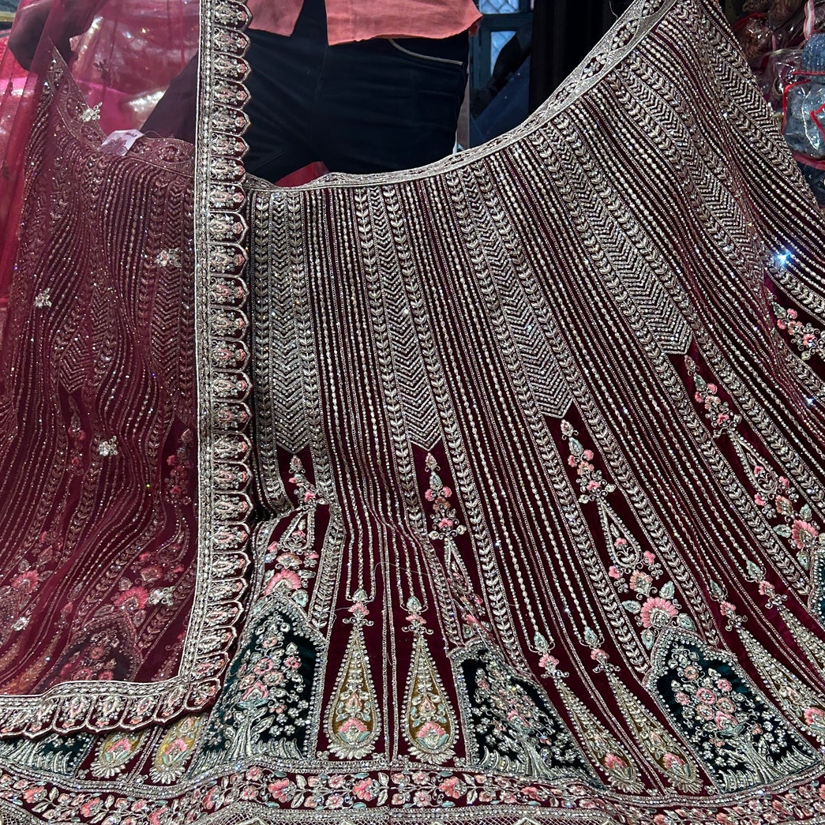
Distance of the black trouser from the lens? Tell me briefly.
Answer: 5.7 feet.
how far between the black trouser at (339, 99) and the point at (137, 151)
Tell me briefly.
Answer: Roughly 0.9 feet.
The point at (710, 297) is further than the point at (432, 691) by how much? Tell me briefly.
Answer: 0.8 feet, approximately.
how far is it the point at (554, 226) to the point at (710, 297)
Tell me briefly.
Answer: They're about 0.7 feet apart.
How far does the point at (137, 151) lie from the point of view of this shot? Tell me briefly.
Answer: Close to 5.5 feet.
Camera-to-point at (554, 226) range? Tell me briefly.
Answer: Roughly 5.4 feet from the viewpoint.
